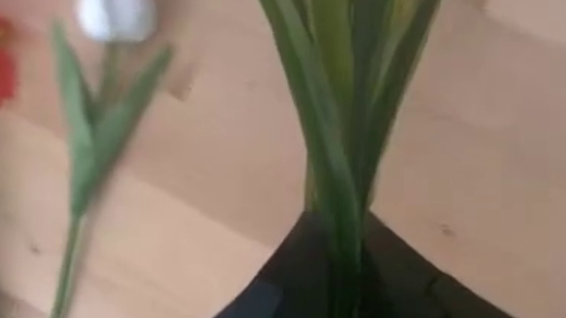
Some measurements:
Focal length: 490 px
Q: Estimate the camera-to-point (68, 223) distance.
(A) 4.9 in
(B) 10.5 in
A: B
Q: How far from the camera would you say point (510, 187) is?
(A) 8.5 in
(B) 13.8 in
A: A
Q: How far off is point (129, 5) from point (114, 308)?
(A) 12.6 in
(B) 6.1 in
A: B
